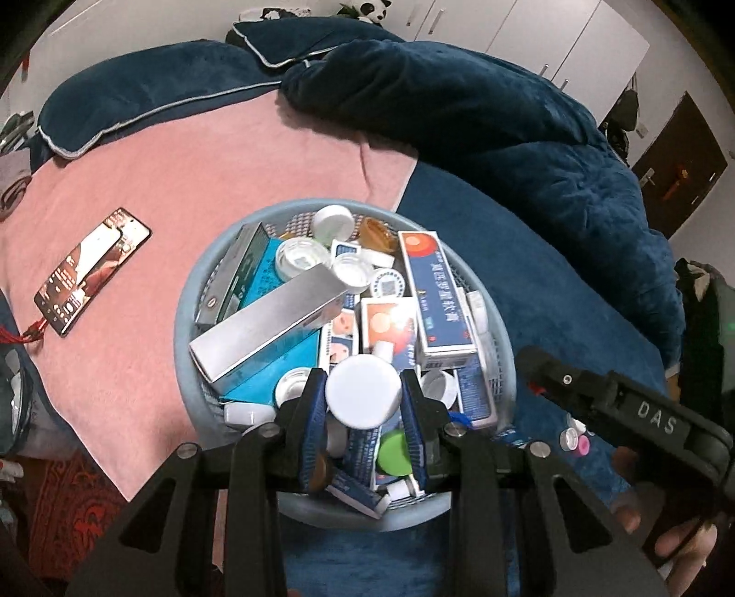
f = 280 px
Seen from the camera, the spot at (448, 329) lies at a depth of 6.9 in.
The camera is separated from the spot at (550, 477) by 2.1 in.
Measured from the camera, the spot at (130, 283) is 8.0 in away.
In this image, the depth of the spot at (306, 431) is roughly 3.2 in.
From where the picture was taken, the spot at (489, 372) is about 8.6 in away.
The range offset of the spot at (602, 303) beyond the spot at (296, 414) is 17.1 in.
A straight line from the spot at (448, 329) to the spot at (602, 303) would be 25.1 in long.
